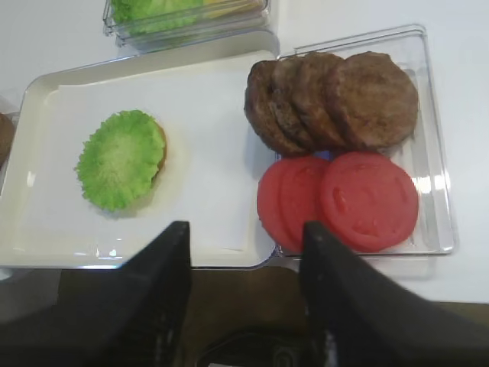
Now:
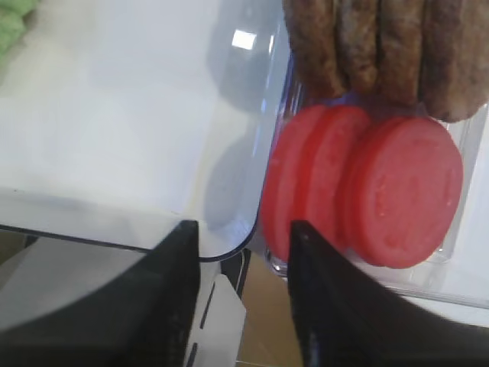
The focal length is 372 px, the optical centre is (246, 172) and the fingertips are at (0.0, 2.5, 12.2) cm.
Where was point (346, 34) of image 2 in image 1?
[279, 120]
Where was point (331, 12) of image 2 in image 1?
[271, 113]
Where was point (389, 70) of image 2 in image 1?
[311, 130]
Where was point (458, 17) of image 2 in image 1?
[337, 95]
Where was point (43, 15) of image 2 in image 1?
[168, 165]
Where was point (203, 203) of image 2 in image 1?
[254, 241]
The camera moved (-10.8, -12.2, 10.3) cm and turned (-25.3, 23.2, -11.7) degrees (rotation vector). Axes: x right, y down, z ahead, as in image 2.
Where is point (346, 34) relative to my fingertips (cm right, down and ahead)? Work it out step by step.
Match in image 1: (279, 120)
Lens distortion: small
Without the rotation = (279, 120) rotated by (25.3, -23.2, 11.7) degrees = (147, -88)
Parallax in x = 147 - 346 = -199 px
Pixels from centre = 147 - 246 = -99 px
Depth = (focal length * move right - pixels from centre * move ahead) / parallax = (372 * (-10.8) - (-99) * 10.3) / (-199) = (-4017.6 - (-1019.7)) / (-199) = -2997.9 / (-199) = 15.1 cm
Right of the camera = (x - centre x) * depth / focal length = (346 - 246) * 15.1 / 372 = 4.1 cm
Down from the camera = (y - centre y) * depth / focal length = (34 - 172) * 15.1 / 372 = -5.6 cm
From the fingertips = (right, down, depth) - fingertips = (4.1, -5.6, 15.1) - (0.0, 2.5, 12.2) = (4.1, -8.1, 2.9) cm
Would closing now pinch that exact spot? no
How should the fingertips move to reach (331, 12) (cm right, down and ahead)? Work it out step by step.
Match in image 1: (271, 113)
Lens distortion: small
Without the rotation = (271, 113) rotated by (25.3, -23.2, 11.7) degrees = (138, -102)
Parallax in x = 138 - 331 = -193 px
Pixels from centre = 138 - 246 = -108 px
Depth = (focal length * move right - pixels from centre * move ahead) / parallax = (372 * (-10.8) - (-108) * 10.3) / (-193) = (-4017.6 - (-1112.4)) / (-193) = -2905.2 / (-193) = 15.1 cm
Right of the camera = (x - centre x) * depth / focal length = (331 - 246) * 15.1 / 372 = 3.5 cm
Down from the camera = (y - centre y) * depth / focal length = (12 - 172) * 15.1 / 372 = -6.5 cm
From the fingertips = (right, down, depth) - fingertips = (3.5, -6.5, 15.1) - (0.0, 2.5, 12.2) = (3.5, -9.0, 2.9) cm
Would closing now pinch that exact spot? no
